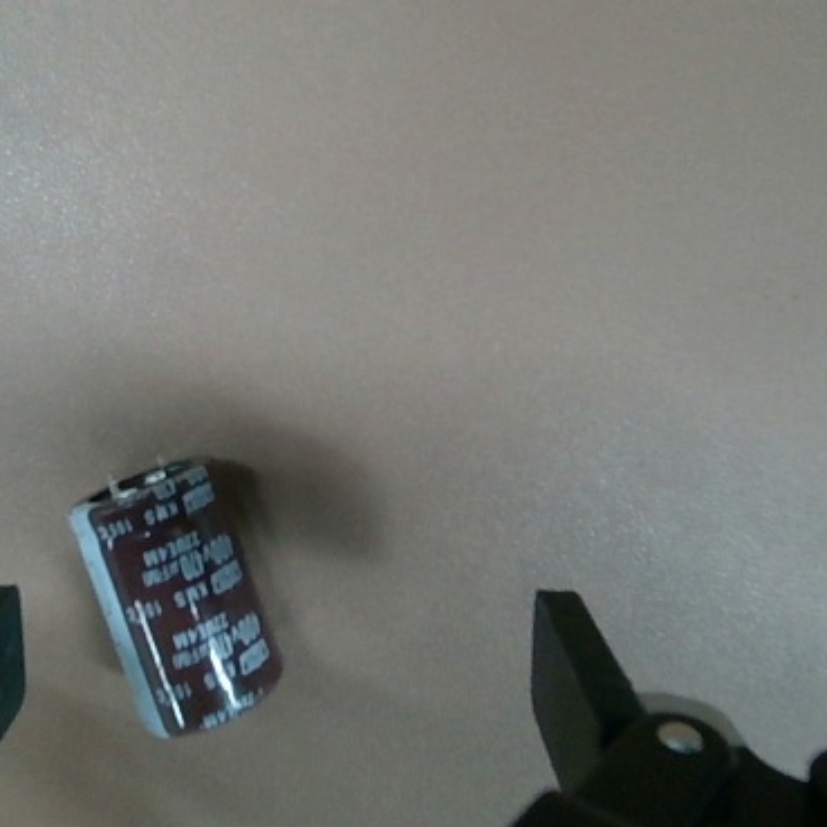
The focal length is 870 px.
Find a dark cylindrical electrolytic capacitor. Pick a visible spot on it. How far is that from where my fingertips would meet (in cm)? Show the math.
Where the fingertips would meet: at (277, 638), depth ≈ 16.4 cm
Dark cylindrical electrolytic capacitor: at (162, 552), depth ≈ 16.1 cm
Ahead = object depth − fingertip depth = 16.1 − 16.4 = -0.3 cm
Right of the fingertips ≈ -2.1 cm
Down from the fingertips ≈ -1.7 cm
Distance = √(ahead² + right² + down²) = √((-0.3)² + (-2.1)² + (-1.7)²) = 2.7 cm
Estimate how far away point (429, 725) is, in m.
0.194
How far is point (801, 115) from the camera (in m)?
0.204
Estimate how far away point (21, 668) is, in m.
0.152
